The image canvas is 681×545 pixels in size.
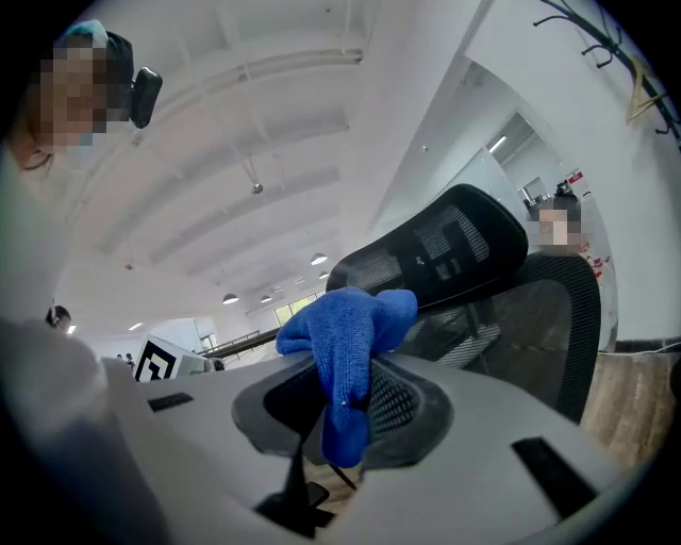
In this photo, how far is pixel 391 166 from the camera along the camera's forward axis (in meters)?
1.802

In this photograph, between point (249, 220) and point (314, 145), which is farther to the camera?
point (249, 220)

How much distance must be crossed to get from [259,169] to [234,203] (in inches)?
39.82

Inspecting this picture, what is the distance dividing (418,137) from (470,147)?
6.344ft

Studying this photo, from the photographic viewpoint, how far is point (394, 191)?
88.70 inches

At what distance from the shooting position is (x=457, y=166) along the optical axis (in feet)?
8.486

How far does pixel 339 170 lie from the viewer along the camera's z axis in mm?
3408

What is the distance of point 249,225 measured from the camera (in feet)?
12.082

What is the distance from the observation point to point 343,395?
72 millimetres

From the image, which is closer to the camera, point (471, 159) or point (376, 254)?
point (376, 254)

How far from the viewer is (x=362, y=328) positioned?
85 millimetres

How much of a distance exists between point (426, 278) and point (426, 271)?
0.035 ft

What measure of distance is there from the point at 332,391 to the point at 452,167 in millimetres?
4086

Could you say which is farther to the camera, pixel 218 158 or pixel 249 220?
pixel 249 220

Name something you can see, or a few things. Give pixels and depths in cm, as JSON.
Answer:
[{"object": "blue cloth", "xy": [347, 330], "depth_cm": 8.3}]

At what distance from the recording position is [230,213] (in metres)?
3.088

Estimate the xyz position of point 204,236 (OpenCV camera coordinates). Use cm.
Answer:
(-345.9, -84.4, 319.1)

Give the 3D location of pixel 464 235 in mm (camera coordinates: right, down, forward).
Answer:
(168, -50, 194)
